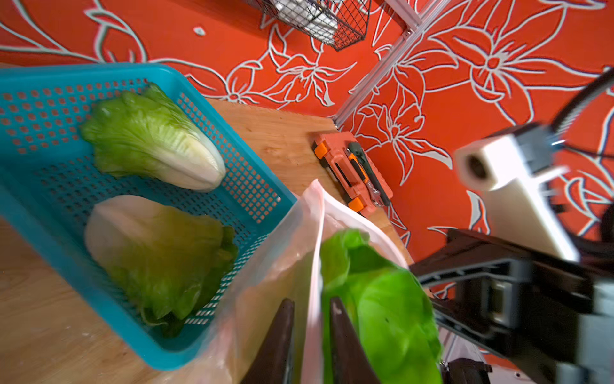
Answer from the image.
**how much further does the gripper need to advance to be level with the small napa cabbage at (141,133)**
10 inches from the fingertips.

**Teleop check — nudging the hand 9 inches forward, would it still be short of the perforated blue plastic basket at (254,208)?**
yes

**Is the small napa cabbage at (141,133) right of the gripper or left of it?**
It's left for the small napa cabbage at (141,133).

**How far do I shift left or right to line up with the perforated blue plastic basket?**
Maybe 4 inches to the left.

